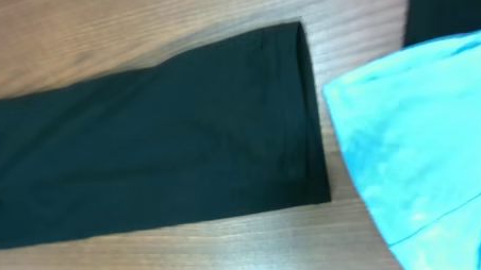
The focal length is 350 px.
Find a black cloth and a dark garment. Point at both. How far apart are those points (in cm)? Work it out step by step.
Black cloth: at (175, 142), depth ≈ 38.9 cm
Dark garment: at (455, 7), depth ≈ 29.0 cm
Gap in the image plane ≈ 26.5 cm
Depth gap = 38.9 − 29.0 = 9.9 cm
Total distance = √(gap in the image plane² + depth gap²) = √(26.5² + 9.9²) = 28.3 cm
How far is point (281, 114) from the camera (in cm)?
34.8
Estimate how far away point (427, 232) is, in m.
0.320
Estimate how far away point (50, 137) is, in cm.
43.8
